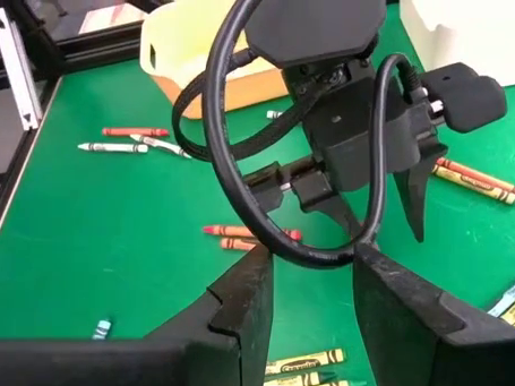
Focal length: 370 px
**Question:** the depth at the yellow-green crayon located at (x=311, y=361)? A rough figure will do.
**Answer:** Around 26 cm

**Question:** What's the end-effector-frame vertical offset between the gripper's line and the yellow-green crayon located at (x=311, y=361)? A rough figure will do.
**Answer:** Down by 14 cm

